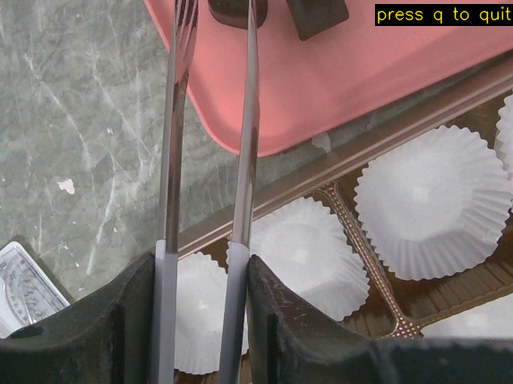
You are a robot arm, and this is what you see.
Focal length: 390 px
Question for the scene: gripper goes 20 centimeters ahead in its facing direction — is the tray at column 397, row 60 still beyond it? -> Nope
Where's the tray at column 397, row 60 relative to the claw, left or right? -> right
